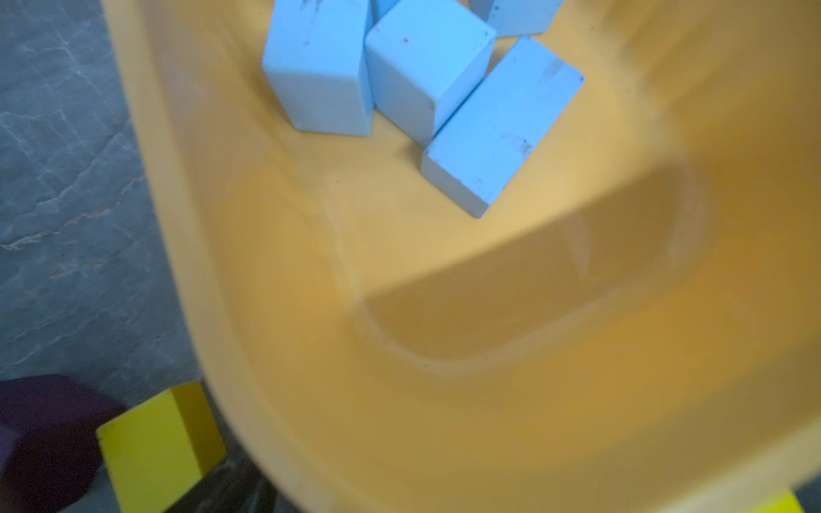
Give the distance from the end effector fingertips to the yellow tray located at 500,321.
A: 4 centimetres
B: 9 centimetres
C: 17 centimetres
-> A
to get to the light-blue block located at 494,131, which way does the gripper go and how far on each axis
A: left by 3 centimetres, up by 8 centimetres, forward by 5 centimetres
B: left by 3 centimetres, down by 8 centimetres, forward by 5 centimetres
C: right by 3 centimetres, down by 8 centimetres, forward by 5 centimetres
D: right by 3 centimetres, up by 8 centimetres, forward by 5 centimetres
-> D
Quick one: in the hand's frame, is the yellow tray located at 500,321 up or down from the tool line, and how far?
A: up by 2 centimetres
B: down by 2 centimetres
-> A
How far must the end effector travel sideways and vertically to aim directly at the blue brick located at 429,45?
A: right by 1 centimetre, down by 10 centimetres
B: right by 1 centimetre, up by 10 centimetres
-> B
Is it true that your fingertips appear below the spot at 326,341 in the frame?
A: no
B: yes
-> B
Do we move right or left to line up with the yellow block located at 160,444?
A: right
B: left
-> B
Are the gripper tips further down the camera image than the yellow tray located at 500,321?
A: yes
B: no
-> A
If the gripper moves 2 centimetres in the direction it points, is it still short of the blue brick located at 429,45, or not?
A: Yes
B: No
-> A
